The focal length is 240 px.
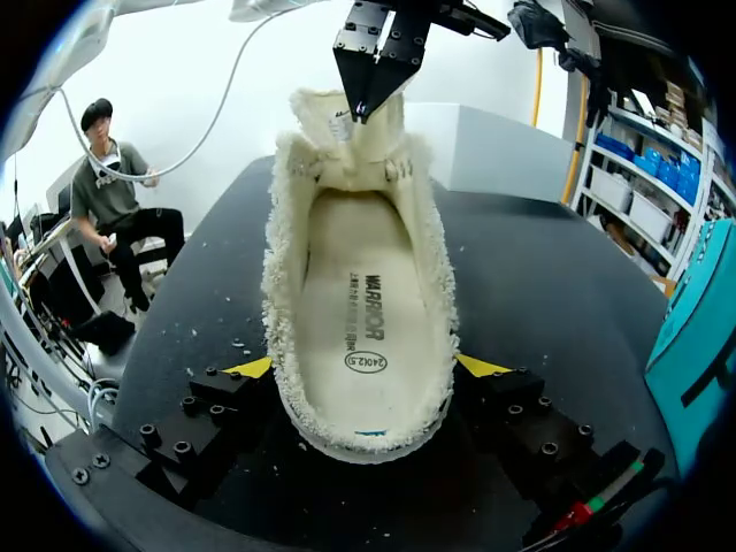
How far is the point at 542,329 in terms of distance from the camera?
14.0 centimetres

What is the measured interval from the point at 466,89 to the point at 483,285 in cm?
164.4

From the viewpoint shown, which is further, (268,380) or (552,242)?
(552,242)

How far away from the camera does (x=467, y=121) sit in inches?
11.39

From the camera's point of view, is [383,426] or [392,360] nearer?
[383,426]

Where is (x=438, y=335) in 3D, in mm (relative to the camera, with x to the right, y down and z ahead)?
(27, 24, 88)

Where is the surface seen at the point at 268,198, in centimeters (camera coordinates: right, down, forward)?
(-14.1, -10.5, 31.2)

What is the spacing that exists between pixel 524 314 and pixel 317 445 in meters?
0.161

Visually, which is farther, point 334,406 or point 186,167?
point 186,167

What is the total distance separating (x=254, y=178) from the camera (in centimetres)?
40.9

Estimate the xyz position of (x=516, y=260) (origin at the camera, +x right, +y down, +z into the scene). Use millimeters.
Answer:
(147, -12, 209)

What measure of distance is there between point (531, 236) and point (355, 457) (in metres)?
0.303

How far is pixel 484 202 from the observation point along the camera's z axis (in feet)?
1.077

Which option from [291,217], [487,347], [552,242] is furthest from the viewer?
[552,242]

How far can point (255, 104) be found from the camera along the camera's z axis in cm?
107.7

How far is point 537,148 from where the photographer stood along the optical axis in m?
0.319

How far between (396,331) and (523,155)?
16.19 inches

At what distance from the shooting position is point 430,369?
0.288ft

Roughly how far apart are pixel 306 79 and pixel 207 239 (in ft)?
4.511

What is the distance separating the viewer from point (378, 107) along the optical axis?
0.336 feet

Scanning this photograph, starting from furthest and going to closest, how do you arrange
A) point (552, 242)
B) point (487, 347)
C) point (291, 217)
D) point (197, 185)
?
point (197, 185) > point (552, 242) > point (487, 347) > point (291, 217)

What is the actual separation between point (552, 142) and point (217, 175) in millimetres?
1706

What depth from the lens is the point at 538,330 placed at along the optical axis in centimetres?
14.0
